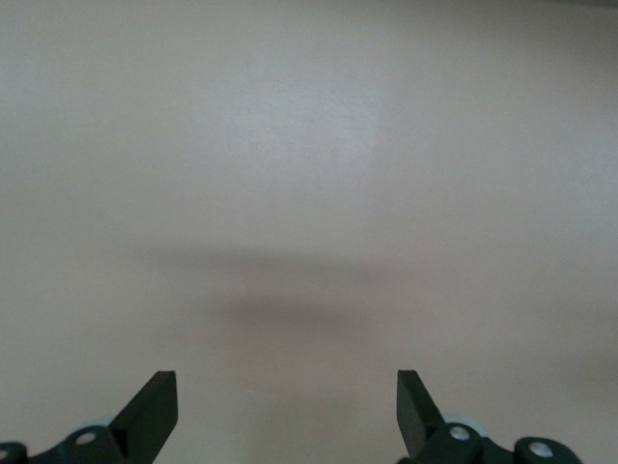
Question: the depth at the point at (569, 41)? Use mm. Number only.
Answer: 527

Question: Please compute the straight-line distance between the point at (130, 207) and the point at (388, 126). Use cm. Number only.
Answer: 39.1

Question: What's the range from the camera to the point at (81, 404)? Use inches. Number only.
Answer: 23.2

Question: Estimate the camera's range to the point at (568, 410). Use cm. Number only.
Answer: 62.1

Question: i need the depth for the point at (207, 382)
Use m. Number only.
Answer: 0.591

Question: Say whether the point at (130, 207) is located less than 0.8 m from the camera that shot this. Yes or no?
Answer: Yes

